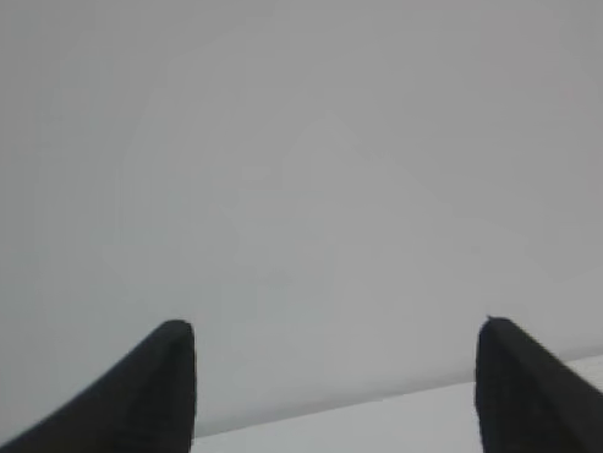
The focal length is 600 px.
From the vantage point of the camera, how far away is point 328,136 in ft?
2.003

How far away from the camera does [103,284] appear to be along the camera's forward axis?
0.656 meters

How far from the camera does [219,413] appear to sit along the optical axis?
0.735m

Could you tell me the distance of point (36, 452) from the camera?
0.251 feet

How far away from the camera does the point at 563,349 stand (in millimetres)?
752

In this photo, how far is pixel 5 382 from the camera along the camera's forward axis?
691 mm

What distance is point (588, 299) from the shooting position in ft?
2.398

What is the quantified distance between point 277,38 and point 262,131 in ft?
0.299

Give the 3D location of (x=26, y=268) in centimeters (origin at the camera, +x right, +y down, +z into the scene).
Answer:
(-28.4, 4.3, 64.0)

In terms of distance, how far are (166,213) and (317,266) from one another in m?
0.173

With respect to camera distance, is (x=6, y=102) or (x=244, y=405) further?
(x=244, y=405)

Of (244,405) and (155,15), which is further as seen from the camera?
(244,405)

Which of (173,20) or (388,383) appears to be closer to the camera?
(173,20)

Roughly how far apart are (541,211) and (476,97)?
0.161 m

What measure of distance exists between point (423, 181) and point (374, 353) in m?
0.221

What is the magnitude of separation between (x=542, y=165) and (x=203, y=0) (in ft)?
1.289

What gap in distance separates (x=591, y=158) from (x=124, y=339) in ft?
1.815

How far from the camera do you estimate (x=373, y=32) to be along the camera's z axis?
57.4 cm

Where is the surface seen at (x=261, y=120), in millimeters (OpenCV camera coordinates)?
(-40, -105, 597)

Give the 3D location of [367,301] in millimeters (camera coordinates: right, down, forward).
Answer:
(77, 87, 698)

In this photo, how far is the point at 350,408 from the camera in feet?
2.399
